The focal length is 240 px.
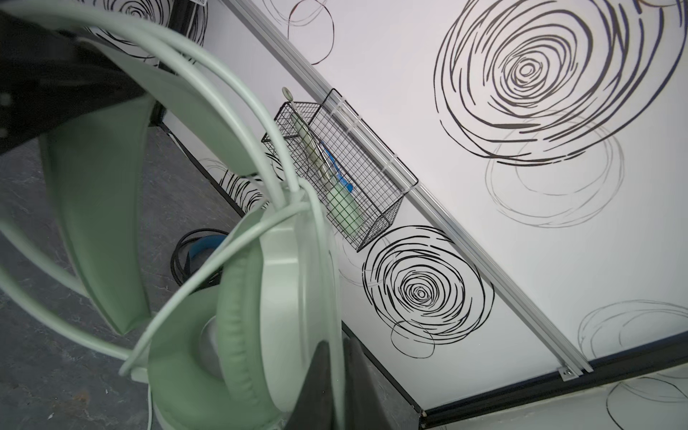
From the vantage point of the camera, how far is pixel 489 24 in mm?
409

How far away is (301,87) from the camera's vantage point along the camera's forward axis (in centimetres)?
57.9

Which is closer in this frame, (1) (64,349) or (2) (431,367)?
(1) (64,349)

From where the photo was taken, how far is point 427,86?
47.4 cm

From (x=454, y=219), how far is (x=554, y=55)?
0.996ft

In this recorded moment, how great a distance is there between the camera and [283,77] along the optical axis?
58.9 centimetres

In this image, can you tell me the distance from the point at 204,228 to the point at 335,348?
58.6 centimetres

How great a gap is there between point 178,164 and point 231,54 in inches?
12.49

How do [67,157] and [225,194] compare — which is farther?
[225,194]

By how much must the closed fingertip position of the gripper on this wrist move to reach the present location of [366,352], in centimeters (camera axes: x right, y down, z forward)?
(9.0, 33.9, 62.4)

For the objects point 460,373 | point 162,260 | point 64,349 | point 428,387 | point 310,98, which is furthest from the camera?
point 428,387

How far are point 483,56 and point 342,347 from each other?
526mm

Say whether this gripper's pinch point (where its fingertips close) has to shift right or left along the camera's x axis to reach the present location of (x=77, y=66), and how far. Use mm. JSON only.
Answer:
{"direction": "left", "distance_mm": 121}

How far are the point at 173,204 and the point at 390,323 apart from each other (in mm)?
651

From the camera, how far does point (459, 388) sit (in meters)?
0.665

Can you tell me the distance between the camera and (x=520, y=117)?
0.433m

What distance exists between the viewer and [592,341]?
1.654 ft

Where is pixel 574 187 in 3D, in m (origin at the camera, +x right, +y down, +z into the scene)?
(0.433, -0.044, 0.435)

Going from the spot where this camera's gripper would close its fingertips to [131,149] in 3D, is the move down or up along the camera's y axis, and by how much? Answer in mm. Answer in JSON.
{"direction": "up", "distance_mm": 90}

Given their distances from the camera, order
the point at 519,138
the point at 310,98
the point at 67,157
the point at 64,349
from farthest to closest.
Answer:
the point at 310,98 → the point at 519,138 → the point at 64,349 → the point at 67,157

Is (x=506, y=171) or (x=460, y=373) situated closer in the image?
(x=506, y=171)

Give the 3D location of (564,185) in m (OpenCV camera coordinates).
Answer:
(0.418, -0.049, 0.439)

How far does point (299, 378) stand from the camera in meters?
0.095

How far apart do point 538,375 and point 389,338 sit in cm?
35.2

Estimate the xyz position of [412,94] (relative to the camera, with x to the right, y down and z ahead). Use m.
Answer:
(0.156, -0.227, 0.488)

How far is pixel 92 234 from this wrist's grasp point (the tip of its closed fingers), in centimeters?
16.4

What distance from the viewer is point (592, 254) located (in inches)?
17.97
